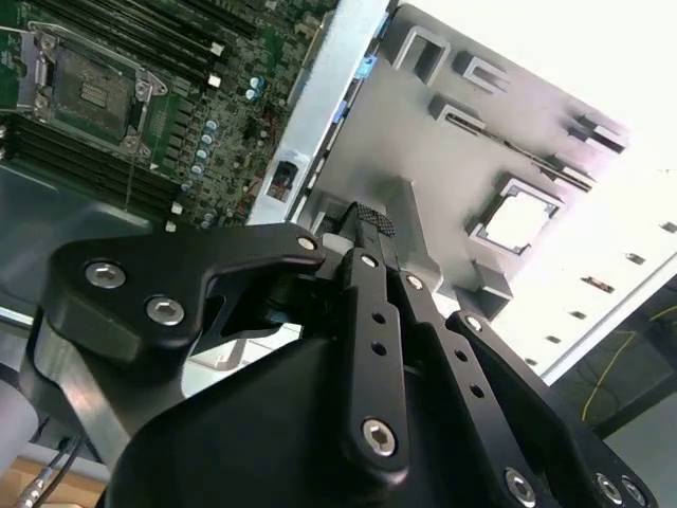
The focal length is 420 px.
[request] What's the range from the camera to the spot at pixel (157,310), in cm?
[reply] 7.3cm
[request] Depth to the spot at pixel (344,407), please. (in cm)
[reply] 6.7cm
[request] Depth of the spot at pixel (89,216) from the viewer, in cm?
[reply] 35.7cm
[request] Am I right that the spot at pixel (47,321) is closer to the camera than the spot at pixel (299,104), or not?
[reply] Yep
[request] I'd like the distance from the camera to the spot at pixel (474,138). (in cm)
[reply] 34.2cm
